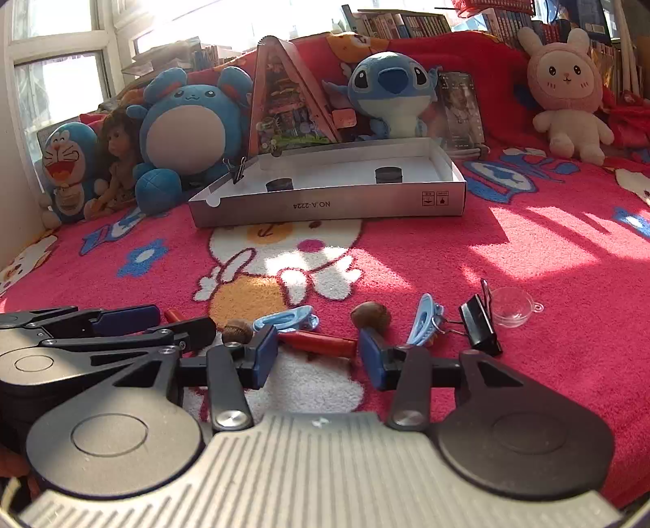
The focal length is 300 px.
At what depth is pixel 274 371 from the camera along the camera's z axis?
156mm

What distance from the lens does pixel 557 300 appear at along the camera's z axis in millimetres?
157

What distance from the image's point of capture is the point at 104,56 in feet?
2.065

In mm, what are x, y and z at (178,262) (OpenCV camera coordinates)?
(-146, 3, 285)

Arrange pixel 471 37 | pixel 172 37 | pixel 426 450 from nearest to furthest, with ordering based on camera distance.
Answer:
pixel 426 450, pixel 471 37, pixel 172 37

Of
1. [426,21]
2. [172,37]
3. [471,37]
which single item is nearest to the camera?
[471,37]

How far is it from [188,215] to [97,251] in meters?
0.154

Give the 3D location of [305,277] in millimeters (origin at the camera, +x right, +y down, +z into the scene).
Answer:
(-12, 14, 228)

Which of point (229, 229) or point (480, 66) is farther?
point (480, 66)

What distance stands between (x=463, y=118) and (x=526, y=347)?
0.496m

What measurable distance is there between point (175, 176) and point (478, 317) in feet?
1.516

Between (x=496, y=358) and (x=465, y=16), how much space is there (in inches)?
29.24

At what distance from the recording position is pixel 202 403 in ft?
0.464

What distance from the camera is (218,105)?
460 mm

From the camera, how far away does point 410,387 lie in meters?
0.071

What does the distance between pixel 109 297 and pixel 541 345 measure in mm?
355

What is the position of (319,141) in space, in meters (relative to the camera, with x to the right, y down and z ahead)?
(-0.003, -0.199, 0.490)

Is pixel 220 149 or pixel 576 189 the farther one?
pixel 220 149

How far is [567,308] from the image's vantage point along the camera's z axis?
5.85 inches

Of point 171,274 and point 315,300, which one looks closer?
point 315,300

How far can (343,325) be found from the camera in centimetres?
18.2

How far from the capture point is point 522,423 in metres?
0.047

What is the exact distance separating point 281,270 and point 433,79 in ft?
1.562
